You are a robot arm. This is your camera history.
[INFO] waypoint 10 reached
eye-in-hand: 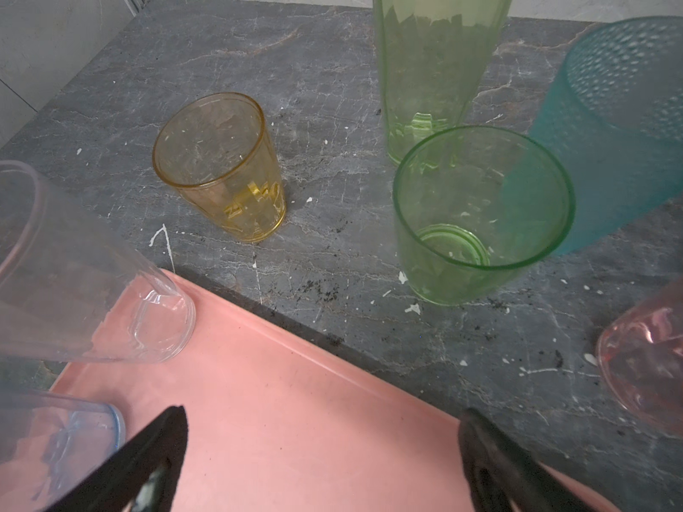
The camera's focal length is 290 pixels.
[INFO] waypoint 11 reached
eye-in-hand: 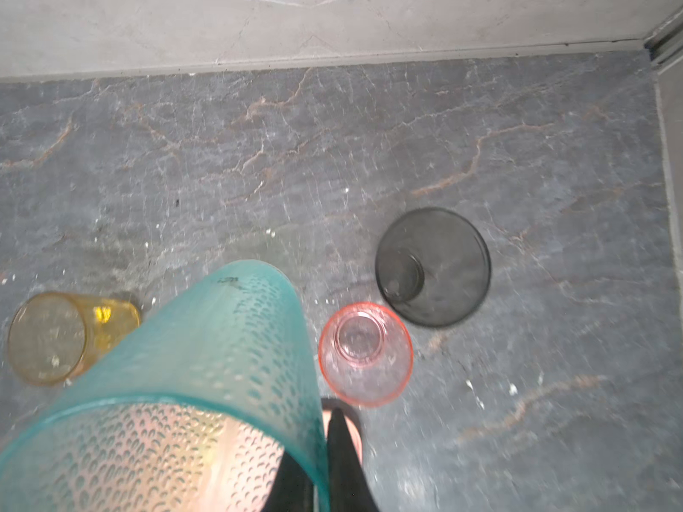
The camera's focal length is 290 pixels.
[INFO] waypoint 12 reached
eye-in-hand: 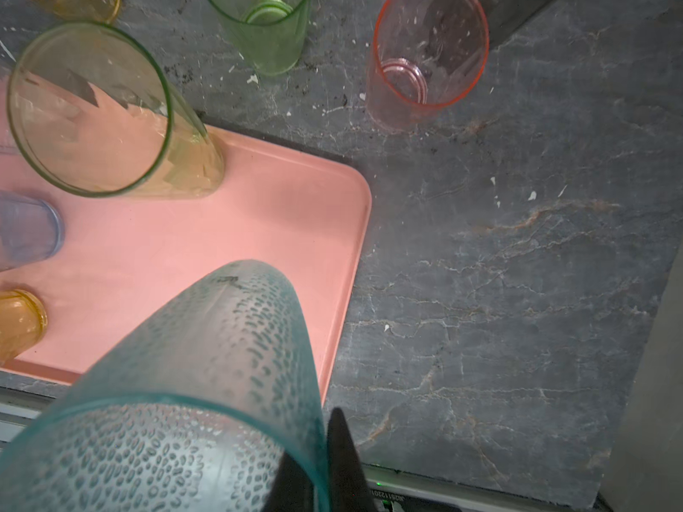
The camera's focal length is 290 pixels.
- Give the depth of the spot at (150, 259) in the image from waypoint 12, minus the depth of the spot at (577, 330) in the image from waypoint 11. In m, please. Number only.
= -0.065
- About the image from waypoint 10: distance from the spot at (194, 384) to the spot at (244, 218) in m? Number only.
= 0.125
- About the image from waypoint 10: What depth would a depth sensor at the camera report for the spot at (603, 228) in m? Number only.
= 0.181
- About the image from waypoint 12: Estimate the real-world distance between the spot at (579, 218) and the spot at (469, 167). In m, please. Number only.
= 0.136
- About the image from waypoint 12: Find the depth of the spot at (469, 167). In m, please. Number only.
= 0.315
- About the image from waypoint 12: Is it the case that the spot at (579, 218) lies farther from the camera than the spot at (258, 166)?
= yes
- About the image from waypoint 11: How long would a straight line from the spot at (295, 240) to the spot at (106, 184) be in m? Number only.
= 0.269
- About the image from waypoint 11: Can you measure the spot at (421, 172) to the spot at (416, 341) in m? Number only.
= 0.194
